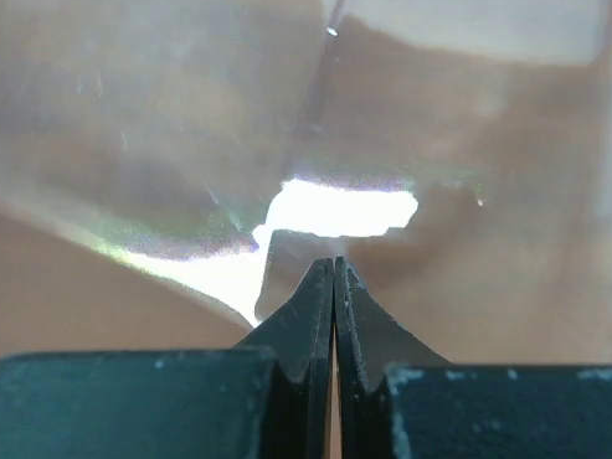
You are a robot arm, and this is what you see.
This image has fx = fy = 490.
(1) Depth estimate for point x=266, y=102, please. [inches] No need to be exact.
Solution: 7
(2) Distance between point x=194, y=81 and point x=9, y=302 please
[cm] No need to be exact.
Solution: 13
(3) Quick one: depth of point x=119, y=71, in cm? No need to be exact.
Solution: 18
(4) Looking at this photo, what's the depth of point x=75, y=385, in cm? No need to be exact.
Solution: 3
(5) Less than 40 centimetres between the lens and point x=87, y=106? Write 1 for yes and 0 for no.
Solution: 1
